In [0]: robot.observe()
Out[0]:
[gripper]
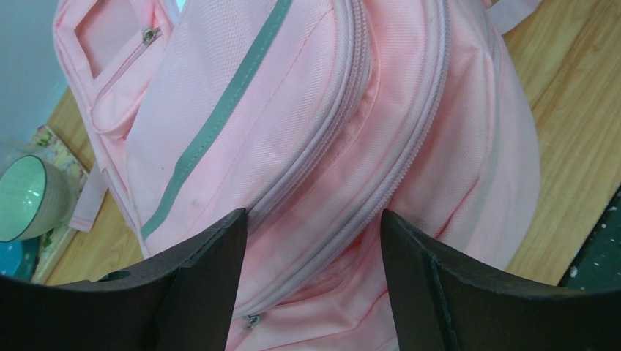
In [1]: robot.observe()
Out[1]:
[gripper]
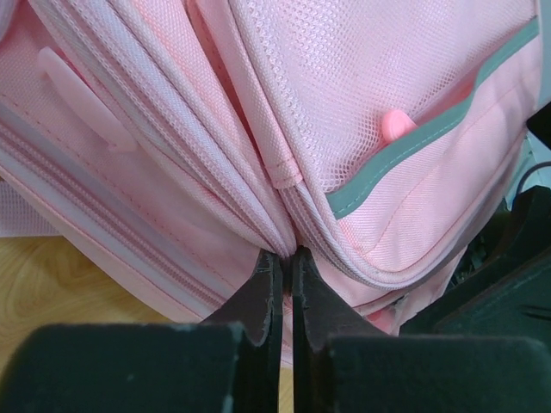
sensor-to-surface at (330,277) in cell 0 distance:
6.7 inches
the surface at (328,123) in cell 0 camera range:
4.8 inches
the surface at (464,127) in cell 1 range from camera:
7.0 inches
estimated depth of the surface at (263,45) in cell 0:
5.8 inches
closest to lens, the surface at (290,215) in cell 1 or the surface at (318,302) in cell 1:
The surface at (318,302) in cell 1
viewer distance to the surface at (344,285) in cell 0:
6.8 inches
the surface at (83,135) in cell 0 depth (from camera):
18.9 inches
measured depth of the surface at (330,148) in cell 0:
5.1 inches
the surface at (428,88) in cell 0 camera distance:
4.6 inches
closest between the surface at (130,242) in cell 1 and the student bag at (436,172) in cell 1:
The surface at (130,242) in cell 1
